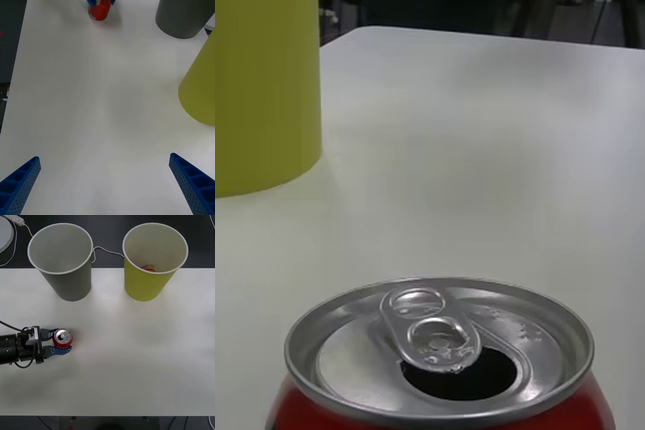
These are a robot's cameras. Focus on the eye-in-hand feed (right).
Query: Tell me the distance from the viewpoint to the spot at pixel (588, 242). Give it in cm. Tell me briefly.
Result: Estimated at 35.3 centimeters.
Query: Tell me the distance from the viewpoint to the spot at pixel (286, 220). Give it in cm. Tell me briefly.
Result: Estimated at 37.0 centimeters.
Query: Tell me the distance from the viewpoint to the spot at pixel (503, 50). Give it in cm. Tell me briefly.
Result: Estimated at 81.3 centimeters.
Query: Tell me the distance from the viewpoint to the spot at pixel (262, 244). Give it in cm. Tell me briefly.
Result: Estimated at 34.3 centimeters.
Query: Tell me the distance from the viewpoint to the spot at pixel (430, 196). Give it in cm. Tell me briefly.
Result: Estimated at 40.5 centimeters.
